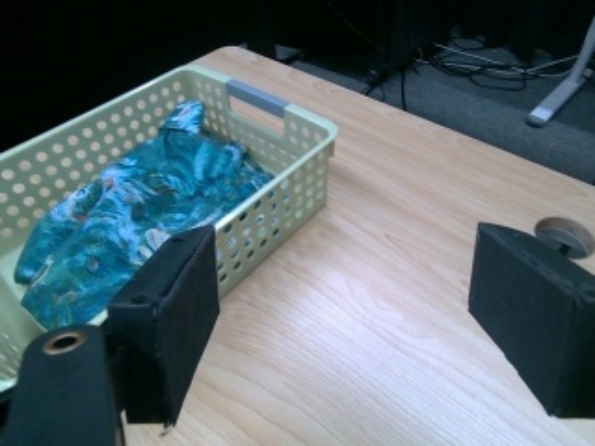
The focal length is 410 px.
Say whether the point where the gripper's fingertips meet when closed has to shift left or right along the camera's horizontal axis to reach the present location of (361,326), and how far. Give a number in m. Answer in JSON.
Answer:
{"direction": "right", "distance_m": 0.037}

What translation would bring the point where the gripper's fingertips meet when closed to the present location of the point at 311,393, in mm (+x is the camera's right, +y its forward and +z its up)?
(-2, 165, -111)

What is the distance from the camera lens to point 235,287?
1.113 ft

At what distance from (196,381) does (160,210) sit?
0.488 feet

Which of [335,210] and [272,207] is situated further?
[335,210]

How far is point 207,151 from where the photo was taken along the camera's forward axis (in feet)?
1.250

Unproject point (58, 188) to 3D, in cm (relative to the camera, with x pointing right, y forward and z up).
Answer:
(-22.5, 38.5, 3.2)

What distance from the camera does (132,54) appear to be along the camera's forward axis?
1564 millimetres

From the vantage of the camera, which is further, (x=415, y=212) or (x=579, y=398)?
(x=415, y=212)

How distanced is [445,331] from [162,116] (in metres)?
0.350

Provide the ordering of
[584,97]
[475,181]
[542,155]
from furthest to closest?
[584,97]
[542,155]
[475,181]

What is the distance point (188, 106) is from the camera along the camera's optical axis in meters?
0.417

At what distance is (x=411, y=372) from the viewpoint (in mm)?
282

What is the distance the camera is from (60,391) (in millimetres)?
53

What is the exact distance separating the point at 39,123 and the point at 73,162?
1.290m

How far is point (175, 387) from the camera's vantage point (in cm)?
7.2

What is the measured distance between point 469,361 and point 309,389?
0.116 metres

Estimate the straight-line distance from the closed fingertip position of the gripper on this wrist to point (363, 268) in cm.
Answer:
23.8

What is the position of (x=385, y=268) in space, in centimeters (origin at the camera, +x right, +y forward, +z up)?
(7.5, 34.2, -3.9)

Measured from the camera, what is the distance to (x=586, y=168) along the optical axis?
4.488 ft

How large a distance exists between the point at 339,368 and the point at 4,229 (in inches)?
12.43

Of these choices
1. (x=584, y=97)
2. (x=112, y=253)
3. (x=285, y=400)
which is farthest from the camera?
(x=584, y=97)

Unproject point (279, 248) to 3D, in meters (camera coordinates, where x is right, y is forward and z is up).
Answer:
(-0.016, 0.365, -0.023)

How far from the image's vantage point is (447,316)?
12.15 inches

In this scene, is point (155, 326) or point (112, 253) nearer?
point (155, 326)

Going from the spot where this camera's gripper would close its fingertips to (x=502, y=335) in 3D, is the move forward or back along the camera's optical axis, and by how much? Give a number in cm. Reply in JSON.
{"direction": "back", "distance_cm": 2.5}

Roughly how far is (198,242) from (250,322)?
239 mm
